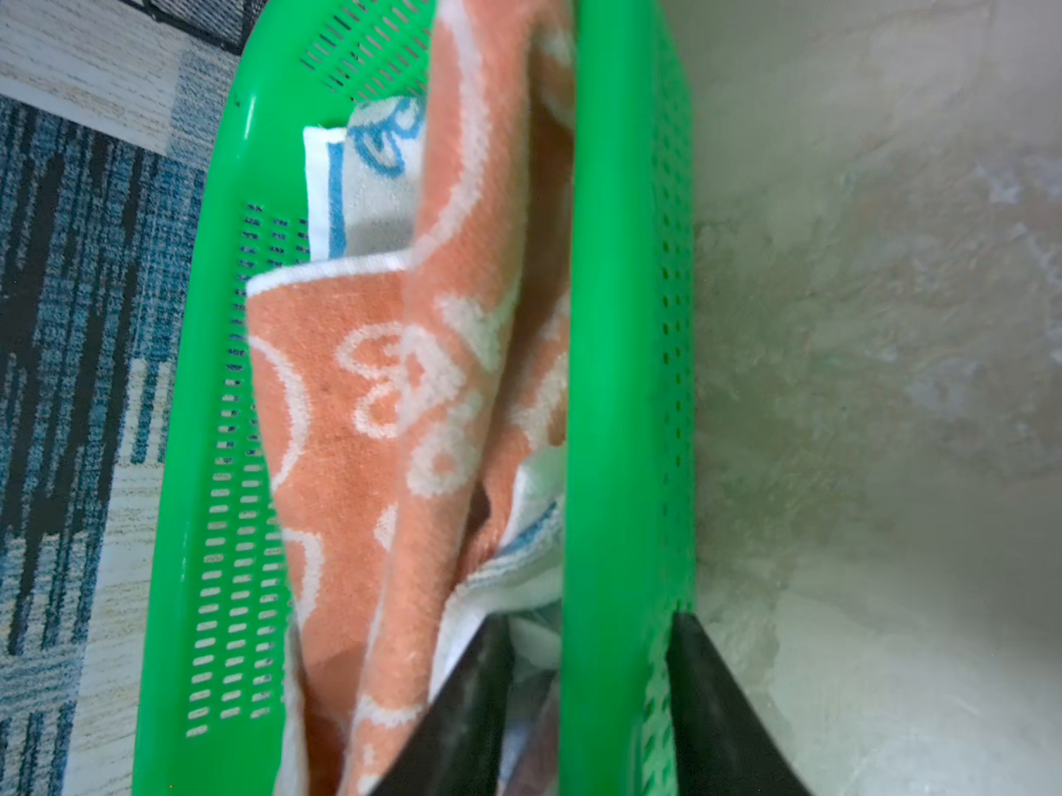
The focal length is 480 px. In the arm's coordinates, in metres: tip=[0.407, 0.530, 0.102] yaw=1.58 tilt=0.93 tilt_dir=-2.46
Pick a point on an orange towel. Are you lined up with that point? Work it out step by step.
Orange towel: pixel (421, 468)
Where the gripper would land if it went straight down: (739, 583)
Offset right in the picture ≈ -0.024 m
Offset up in the picture ≈ 0.033 m
Picture right, in the arm's axes = (cos(yaw), sin(yaw)) = (cos(1.58), sin(1.58)) = (-0.009, 1.000)
Picture up, in the arm's axes = (-sin(yaw), cos(yaw)) = (-1.000, -0.009)
Move = offset right · picture right + offset up · picture up = -0.024 · (-0.009, 1.000) + 0.033 · (-1.000, -0.009) = (-0.033, -0.024) m
Goal = tip + move = (0.407, 0.530) + (-0.033, -0.024) = (0.374, 0.506) m
Length of the move = √((-0.033)² + (-0.024)²) = 0.041 m
Lined up (within 0.02 m)? 0.041 ≥ 0.02, so no
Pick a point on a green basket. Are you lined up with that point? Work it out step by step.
Green basket: pixel (336, 50)
Where the gripper would land if it went straight down: (739, 583)
Offset right in the picture ≈ -0.134 m
Offset up in the picture ≈ 0.209 m
Picture right, in the arm's axes = (cos(yaw), sin(yaw)) = (cos(1.58), sin(1.58)) = (-0.009, 1.000)
Picture up, in the arm's axes = (-sin(yaw), cos(yaw)) = (-1.000, -0.009)
Move = offset right · picture right + offset up · picture up = -0.134 · (-0.009, 1.000) + 0.209 · (-1.000, -0.009) = (-0.208, -0.136) m
Goal = tip + move = (0.407, 0.530) + (-0.208, -0.136) = (0.199, 0.394) m
Length of the move = √((-0.208)² + (-0.136)²) = 0.249 m
Lined up (within 0.02 m)? 0.249 ≥ 0.02, so no
